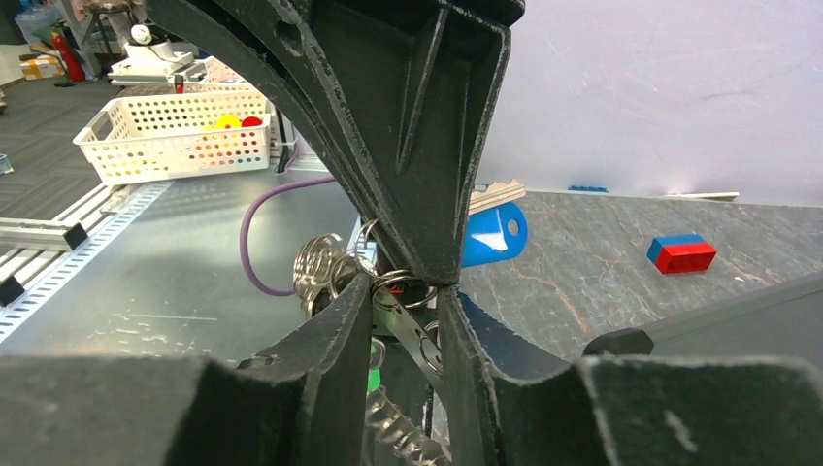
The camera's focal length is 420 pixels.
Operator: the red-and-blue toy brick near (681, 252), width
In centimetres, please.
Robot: To fit around the red-and-blue toy brick near (681, 252), the fingers should spread 5 cm.
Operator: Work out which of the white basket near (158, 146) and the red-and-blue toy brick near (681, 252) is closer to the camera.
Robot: The white basket near (158, 146) and the red-and-blue toy brick near (681, 252) differ in depth, and the closer of them is the red-and-blue toy brick.
